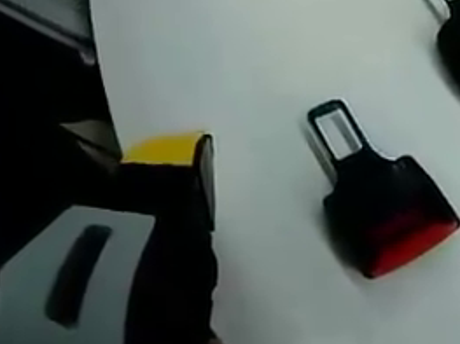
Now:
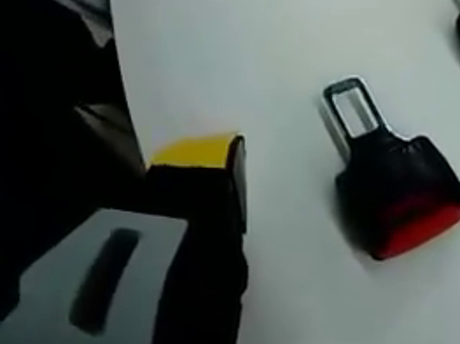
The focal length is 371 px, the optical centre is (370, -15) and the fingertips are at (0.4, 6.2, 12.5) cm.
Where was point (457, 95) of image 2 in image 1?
[440, 110]
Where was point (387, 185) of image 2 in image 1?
[374, 205]
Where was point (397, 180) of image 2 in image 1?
[384, 200]
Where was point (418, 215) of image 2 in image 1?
[407, 233]
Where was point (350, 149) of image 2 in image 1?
[336, 171]
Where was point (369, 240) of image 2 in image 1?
[359, 258]
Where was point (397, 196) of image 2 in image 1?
[385, 215]
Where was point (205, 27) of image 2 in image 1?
[186, 49]
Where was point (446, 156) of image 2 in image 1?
[432, 174]
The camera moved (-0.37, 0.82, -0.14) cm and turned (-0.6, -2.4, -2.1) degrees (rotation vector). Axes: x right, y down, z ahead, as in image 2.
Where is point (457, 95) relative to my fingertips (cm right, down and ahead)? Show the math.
Match in image 1: (440, 110)
Lens distortion: too large to triangulate
Depth ≈ 19.9 cm
Right of the camera ≈ 4.9 cm
Down from the camera ≈ 6.2 cm
From the fingertips = (right, down, depth) − fingertips = (4.9, 6.2, 19.9) − (0.4, 6.2, 12.5) = (4.5, 0.0, 7.4) cm
If I closed now, would that point be between the fingertips? no
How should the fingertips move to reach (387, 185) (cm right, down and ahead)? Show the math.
Match in image 1: (374, 205)
Lens distortion: too large to triangulate
Depth ≈ 14.6 cm
Right of the camera ≈ 0.7 cm
Down from the camera ≈ 8.8 cm
From the fingertips = (right, down, depth) − fingertips = (0.7, 8.8, 14.6) − (0.4, 6.2, 12.5) = (0.3, 2.6, 2.1) cm
If I closed now, would that point be between the fingertips? no
